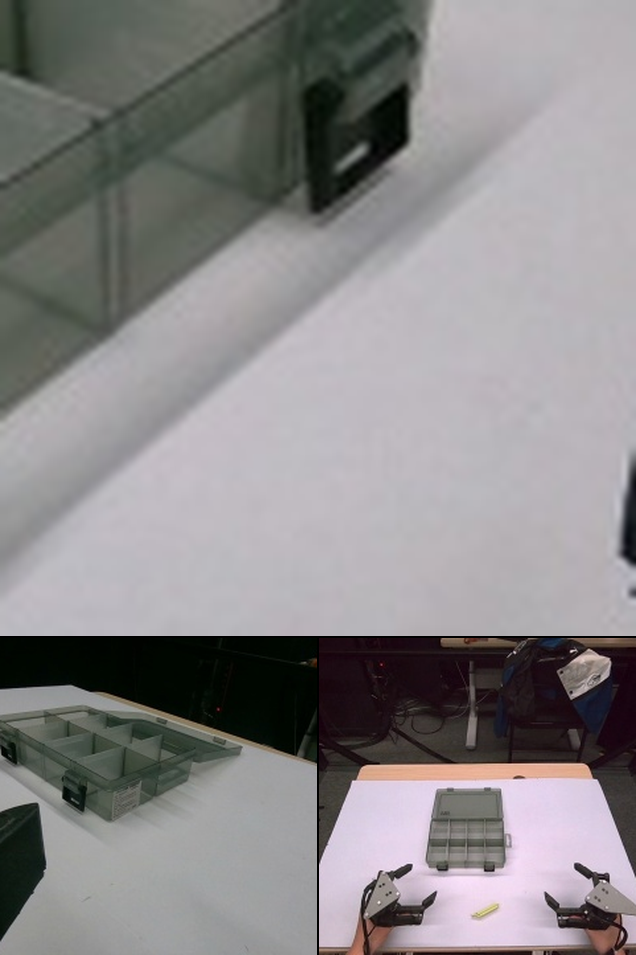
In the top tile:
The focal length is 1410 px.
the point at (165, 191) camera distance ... 225 millimetres
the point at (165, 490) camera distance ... 203 millimetres
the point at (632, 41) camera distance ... 319 millimetres
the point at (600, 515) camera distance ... 206 millimetres
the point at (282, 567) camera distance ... 193 millimetres
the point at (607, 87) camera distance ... 304 millimetres
